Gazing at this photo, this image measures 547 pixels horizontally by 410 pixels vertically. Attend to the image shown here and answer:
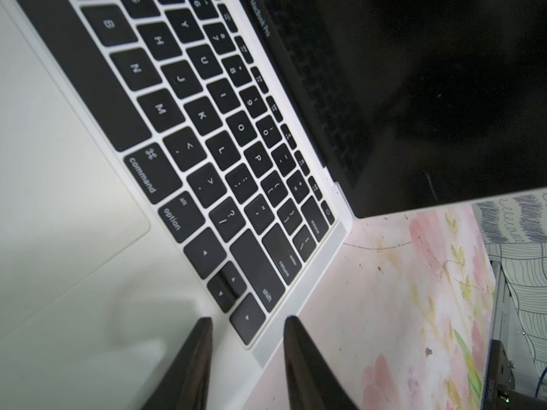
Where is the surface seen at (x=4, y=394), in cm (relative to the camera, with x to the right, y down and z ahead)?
(-8.1, 5.4, 6.2)

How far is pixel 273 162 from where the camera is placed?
0.473 ft

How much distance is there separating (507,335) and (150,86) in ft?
2.162

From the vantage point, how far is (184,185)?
0.104 m

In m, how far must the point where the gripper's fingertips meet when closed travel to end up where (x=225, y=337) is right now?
0.024

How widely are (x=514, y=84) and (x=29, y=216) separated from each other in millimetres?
199

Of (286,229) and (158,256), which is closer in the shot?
(158,256)

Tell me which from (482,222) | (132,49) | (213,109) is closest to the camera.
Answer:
(132,49)

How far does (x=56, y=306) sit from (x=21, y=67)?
0.078 m

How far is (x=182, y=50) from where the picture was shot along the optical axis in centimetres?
11.1

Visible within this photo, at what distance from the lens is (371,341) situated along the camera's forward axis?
0.642 ft

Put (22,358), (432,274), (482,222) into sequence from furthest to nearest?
(482,222)
(432,274)
(22,358)

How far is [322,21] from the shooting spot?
0.137 metres

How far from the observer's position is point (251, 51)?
5.73 inches

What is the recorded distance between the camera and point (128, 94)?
0.302ft

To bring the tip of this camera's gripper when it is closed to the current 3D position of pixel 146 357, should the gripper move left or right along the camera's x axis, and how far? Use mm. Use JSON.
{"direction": "left", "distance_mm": 40}

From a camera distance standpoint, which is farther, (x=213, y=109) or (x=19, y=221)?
(x=213, y=109)

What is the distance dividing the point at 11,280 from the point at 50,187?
0.099 feet

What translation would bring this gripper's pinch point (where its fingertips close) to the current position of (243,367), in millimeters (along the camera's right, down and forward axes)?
(-5, 28, 21)

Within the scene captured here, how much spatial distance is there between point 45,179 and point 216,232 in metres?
0.069

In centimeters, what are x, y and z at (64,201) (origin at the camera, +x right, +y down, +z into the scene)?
(-7.6, -0.1, 7.6)

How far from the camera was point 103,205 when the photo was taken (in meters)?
0.083

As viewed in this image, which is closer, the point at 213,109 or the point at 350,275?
the point at 213,109

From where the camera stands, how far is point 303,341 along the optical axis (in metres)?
0.081

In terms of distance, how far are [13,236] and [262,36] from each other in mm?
166

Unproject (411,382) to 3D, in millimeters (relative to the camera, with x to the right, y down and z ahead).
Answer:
(121, 149, 226)

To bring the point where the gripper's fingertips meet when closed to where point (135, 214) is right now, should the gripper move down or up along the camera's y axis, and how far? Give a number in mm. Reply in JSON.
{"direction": "up", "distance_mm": 45}
